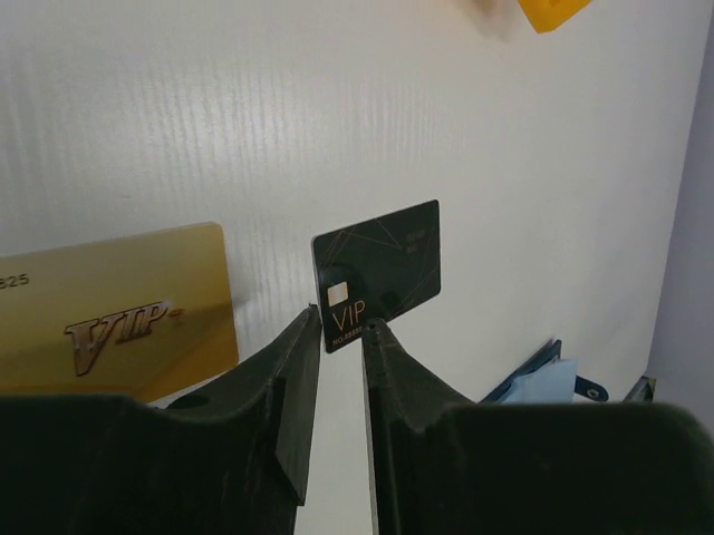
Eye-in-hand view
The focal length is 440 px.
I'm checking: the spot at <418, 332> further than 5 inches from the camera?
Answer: Yep
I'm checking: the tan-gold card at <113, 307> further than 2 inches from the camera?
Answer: Yep
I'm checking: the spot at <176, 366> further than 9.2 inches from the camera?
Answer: Nope
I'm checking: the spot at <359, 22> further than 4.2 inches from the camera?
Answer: Yep
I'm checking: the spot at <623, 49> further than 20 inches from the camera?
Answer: Nope
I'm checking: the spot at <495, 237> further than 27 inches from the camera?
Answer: Nope
